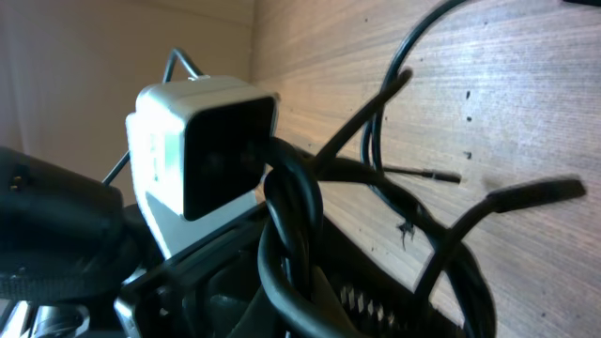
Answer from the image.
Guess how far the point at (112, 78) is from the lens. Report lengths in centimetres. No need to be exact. 82 cm.
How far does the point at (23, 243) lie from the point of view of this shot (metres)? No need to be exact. 0.13 m.
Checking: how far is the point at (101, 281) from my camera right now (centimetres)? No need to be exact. 16 cm.
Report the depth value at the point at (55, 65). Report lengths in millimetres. 774 mm.
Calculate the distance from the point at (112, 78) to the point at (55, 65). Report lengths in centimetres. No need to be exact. 13 cm.
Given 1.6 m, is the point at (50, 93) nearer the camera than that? Yes.
